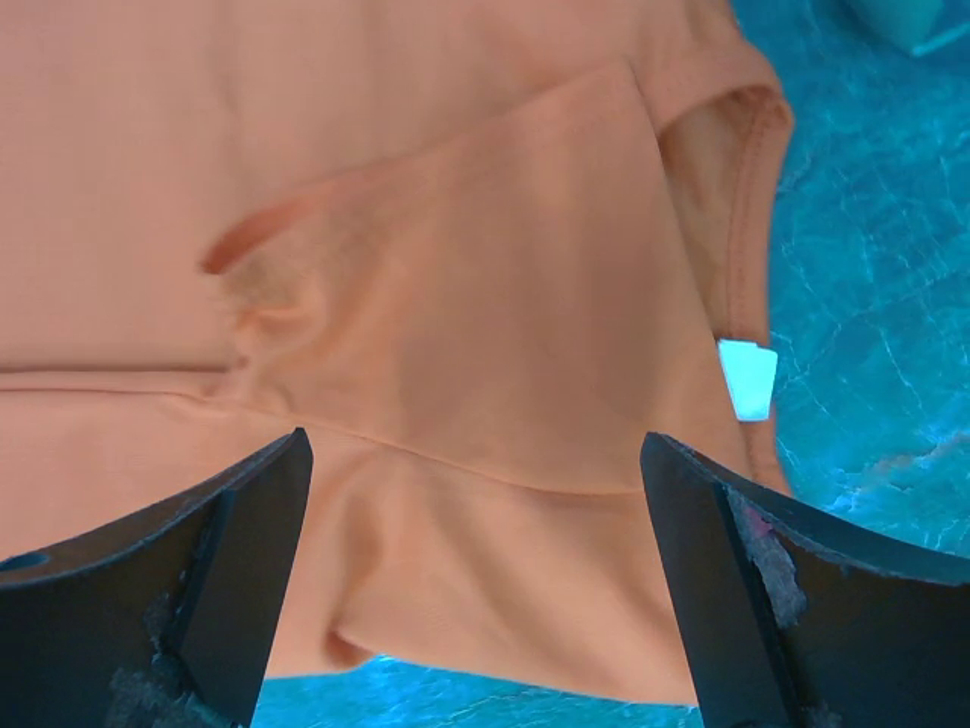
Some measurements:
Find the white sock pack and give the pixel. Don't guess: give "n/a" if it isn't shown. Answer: n/a
What is the real-world size of the white neck label at its longest? Round it. Don't guess: give "n/a" if it isn't shown. Answer: 3cm
At which pixel can you see a folded sleeve, and how far away, in cm? Don't guess: give "n/a" if it isn't shown. Answer: 485,335, 21cm
